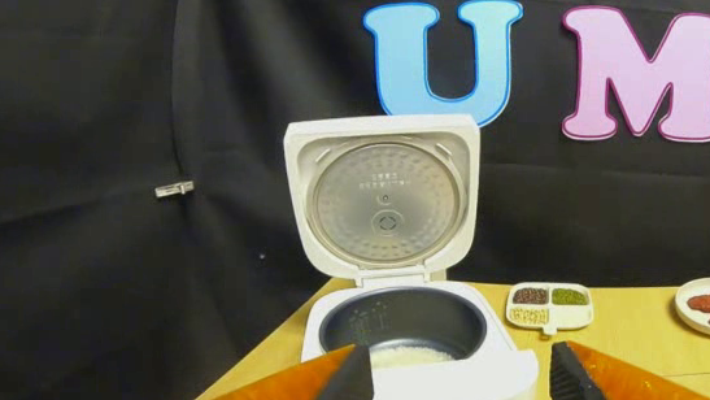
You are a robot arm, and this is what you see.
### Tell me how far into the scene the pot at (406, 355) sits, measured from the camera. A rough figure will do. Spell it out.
Five hundred fifty-six millimetres

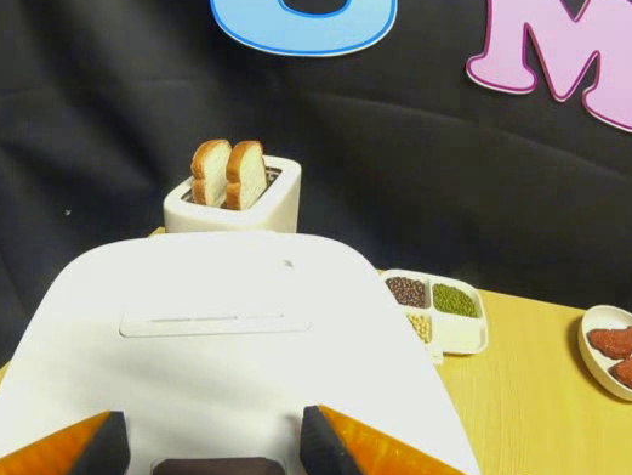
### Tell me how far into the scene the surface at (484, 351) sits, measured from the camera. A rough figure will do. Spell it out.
Four hundred fifty-three millimetres

